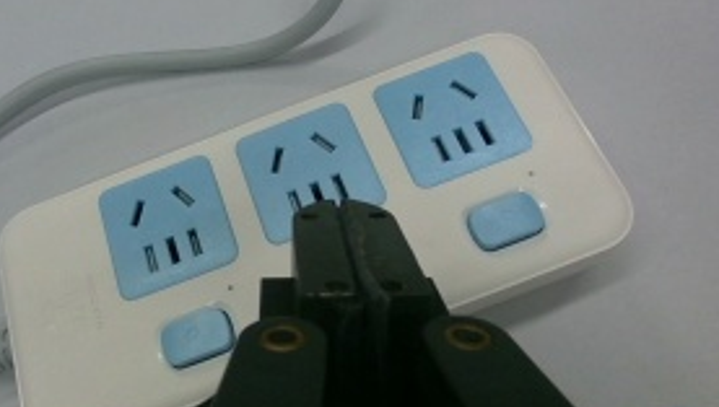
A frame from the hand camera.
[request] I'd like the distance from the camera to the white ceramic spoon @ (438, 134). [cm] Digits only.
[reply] Not in this picture
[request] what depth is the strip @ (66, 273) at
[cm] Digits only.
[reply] 14.7
